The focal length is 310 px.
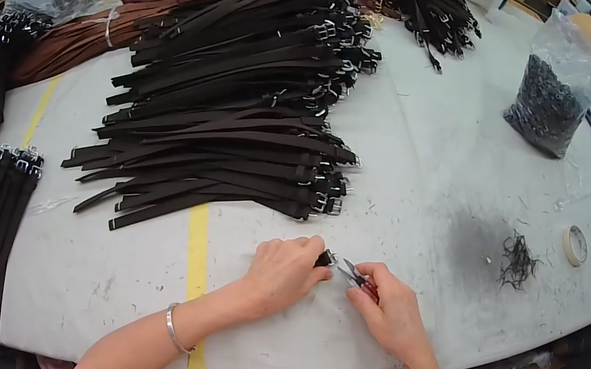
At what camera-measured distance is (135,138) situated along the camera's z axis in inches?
15.46

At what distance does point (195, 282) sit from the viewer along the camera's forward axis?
34.6cm

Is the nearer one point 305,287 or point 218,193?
point 305,287

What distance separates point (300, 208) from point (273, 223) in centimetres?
4.0

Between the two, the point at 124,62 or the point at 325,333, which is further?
the point at 124,62

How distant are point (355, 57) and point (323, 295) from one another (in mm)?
385

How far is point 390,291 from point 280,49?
363mm

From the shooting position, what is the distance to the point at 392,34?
62.5cm

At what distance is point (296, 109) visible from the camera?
442mm

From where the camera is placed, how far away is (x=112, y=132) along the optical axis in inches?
15.42

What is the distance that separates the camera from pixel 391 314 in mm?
292

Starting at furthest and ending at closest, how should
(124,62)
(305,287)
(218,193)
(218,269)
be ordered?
(124,62) > (218,193) > (218,269) > (305,287)

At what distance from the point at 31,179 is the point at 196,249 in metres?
0.323

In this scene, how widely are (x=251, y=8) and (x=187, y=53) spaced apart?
0.424 ft

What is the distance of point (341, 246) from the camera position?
0.391m

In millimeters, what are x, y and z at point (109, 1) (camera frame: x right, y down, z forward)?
(-445, -490, 577)

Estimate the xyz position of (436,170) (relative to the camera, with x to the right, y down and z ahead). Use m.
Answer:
(0.231, -0.029, 0.472)

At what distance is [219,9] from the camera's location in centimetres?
44.5

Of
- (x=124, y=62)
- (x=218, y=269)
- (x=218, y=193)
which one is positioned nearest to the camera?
(x=218, y=269)

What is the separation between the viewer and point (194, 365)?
0.981ft

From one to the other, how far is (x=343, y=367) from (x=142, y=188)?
353 millimetres

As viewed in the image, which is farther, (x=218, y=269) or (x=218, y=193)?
(x=218, y=193)

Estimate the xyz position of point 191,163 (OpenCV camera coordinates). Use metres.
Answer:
(-0.138, -0.031, 0.396)
